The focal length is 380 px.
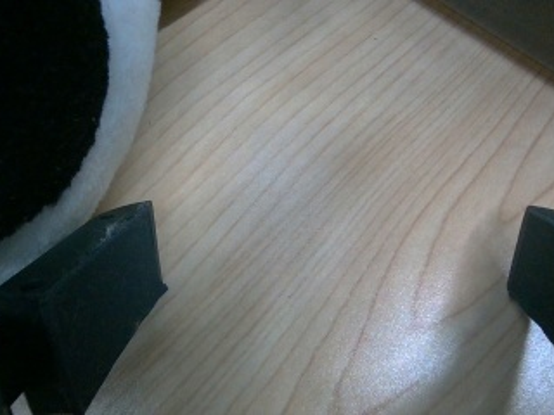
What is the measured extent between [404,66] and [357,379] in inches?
3.97

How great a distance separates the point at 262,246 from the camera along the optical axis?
0.10m

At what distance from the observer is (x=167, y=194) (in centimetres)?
11.0

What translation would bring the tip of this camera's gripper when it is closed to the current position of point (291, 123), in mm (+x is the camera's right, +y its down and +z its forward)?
(-12, -34, 6)

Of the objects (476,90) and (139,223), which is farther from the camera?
(476,90)

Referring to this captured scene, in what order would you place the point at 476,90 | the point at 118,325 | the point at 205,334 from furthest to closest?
the point at 476,90 > the point at 205,334 > the point at 118,325

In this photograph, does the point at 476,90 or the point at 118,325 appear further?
the point at 476,90

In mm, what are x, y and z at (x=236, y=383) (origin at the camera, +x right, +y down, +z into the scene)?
(-9, 41, 88)

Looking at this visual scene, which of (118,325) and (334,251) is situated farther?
(334,251)

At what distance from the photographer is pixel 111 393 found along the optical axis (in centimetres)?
8.8

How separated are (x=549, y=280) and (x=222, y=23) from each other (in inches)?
5.14

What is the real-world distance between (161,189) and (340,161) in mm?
53

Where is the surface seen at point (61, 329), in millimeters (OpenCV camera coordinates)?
(-32, 18, 57)

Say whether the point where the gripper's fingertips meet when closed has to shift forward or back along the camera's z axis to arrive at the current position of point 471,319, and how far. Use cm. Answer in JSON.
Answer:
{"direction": "back", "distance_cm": 2.2}

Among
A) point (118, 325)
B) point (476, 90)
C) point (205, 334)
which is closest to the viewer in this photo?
point (118, 325)

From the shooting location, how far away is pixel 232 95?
12.5 centimetres

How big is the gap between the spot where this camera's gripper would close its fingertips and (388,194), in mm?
20

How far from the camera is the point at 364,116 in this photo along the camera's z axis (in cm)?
11.9

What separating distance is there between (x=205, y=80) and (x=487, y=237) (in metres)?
0.10

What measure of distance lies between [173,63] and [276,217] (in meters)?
0.07

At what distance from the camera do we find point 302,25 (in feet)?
0.45

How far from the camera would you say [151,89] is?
12.7 centimetres

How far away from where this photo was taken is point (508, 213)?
0.10 meters

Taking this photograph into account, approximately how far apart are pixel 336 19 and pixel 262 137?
5.9 centimetres

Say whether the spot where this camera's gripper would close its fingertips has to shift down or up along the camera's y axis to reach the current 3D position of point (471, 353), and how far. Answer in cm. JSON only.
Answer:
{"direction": "down", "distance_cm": 2.8}

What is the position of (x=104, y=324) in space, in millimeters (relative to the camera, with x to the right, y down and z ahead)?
(-30, 20, 67)

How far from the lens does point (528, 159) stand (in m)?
0.11
